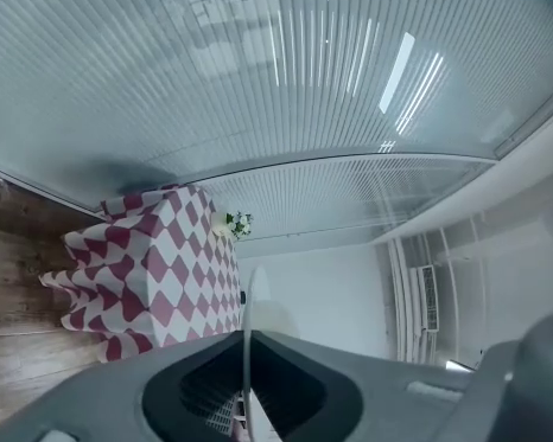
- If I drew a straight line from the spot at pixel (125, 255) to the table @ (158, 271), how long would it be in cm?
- ~11.4 cm
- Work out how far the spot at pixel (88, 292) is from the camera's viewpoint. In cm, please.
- ~34.3 cm
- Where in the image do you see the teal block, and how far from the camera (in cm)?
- not found
